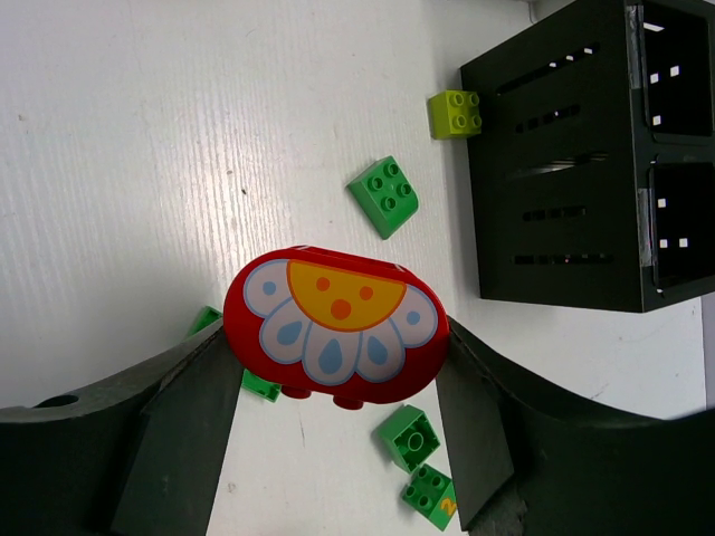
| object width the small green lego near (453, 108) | 36 mm |
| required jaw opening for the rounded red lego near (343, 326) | 39 mm |
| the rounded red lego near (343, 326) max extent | 63 mm |
